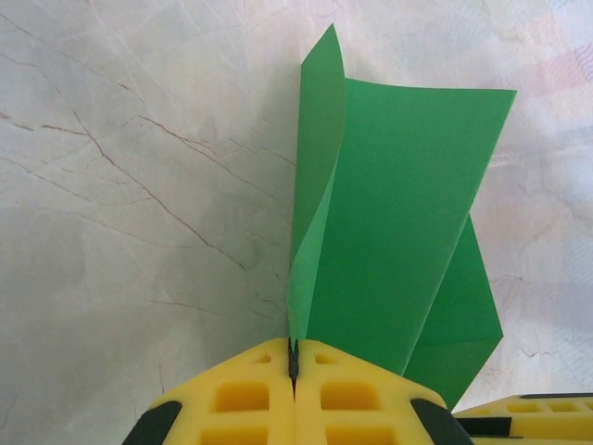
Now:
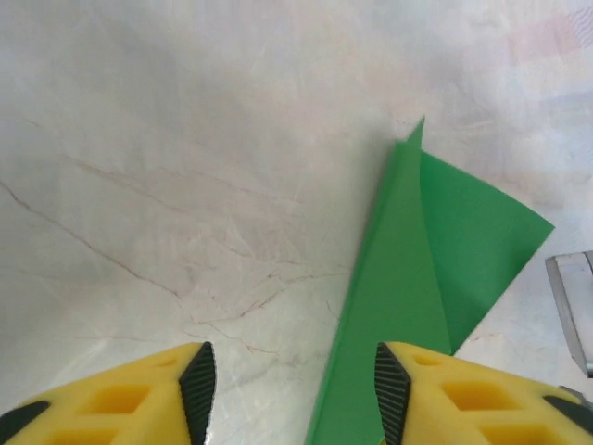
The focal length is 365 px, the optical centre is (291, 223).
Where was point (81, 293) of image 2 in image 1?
[155, 254]
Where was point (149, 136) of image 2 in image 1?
[221, 108]
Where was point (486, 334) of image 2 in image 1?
[539, 349]
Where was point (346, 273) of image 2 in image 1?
hidden
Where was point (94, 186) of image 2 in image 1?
[171, 150]
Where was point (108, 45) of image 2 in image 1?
[188, 23]
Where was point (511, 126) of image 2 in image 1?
[543, 136]
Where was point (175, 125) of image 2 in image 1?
[244, 101]
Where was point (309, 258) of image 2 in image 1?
hidden
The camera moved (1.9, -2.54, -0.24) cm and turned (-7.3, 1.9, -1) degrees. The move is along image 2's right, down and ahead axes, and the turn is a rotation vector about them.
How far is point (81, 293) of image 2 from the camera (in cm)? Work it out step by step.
In image 1: (155, 254)
Lens distortion: small
Without the rotation = (155, 254) rotated by (7.3, -1.9, 1) degrees = (141, 205)
Parallax in y = 205 - 293 = -88 px
Pixels from centre = 205 - 223 = -18 px
Depth = (focal length * move down - pixels from centre * move ahead) / parallax = (365 * (-2.54) - (-18) * (-0.24)) / (-88) = (-927.1 - 4.32) / (-88) = -931.42 / (-88) = 10.6 cm
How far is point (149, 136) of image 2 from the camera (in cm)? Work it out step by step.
In image 1: (221, 108)
Lens distortion: small
Without the rotation = (221, 108) rotated by (7.3, -1.9, 1) degrees = (207, 52)
Parallax in y = 52 - 136 = -84 px
Pixels from centre = 52 - 223 = -171 px
Depth = (focal length * move down - pixels from centre * move ahead) / parallax = (365 * (-2.54) - (-171) * (-0.24)) / (-84) = (-927.1 - 41.04) / (-84) = -968.14 / (-84) = 11.5 cm
